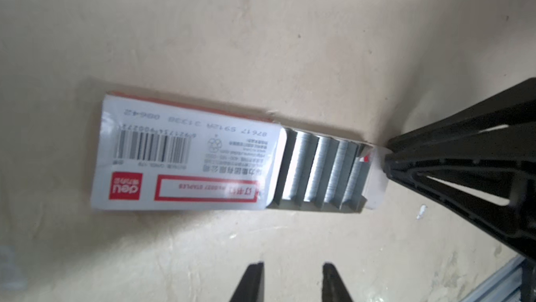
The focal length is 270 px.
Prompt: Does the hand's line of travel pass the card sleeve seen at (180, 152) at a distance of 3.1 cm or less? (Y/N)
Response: N.

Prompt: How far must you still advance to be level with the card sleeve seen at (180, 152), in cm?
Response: About 3.1 cm, forward only.

